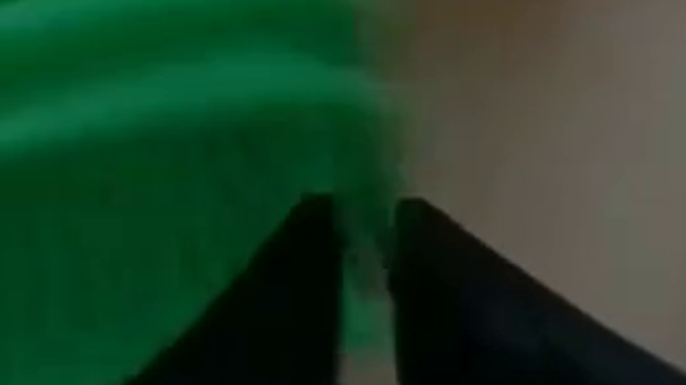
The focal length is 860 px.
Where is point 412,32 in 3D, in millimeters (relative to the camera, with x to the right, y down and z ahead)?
(25, -58, 308)

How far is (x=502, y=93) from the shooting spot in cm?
30.2

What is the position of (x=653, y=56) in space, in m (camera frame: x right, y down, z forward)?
(0.106, -0.048, 0.297)

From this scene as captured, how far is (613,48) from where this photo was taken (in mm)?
299

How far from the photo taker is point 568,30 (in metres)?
0.301

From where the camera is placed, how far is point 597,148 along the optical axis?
0.296 meters

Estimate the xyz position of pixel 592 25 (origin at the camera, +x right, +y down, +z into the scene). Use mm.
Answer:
(87, -59, 300)

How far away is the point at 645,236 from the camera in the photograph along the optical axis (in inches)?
11.44

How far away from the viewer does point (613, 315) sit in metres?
0.290

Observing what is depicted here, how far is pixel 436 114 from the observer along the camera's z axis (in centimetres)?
30.4

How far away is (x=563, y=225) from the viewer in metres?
0.294

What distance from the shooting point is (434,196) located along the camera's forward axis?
0.988 ft
